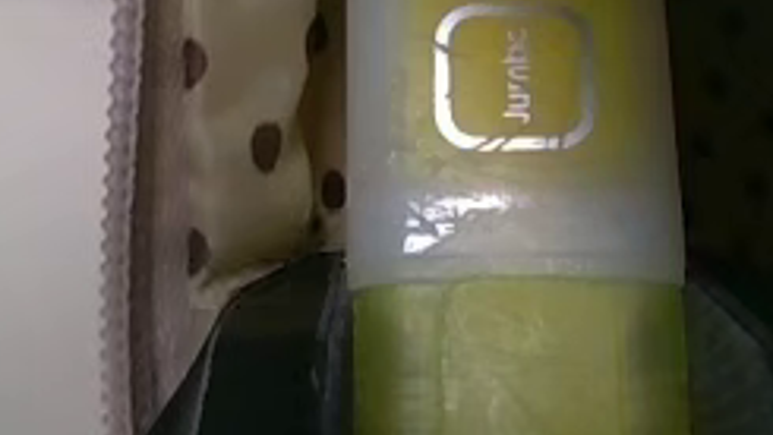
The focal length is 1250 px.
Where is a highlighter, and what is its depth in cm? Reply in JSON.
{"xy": [512, 241], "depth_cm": 8.9}
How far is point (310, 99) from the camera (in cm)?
10.2
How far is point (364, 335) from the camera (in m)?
0.09
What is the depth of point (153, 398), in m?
0.10
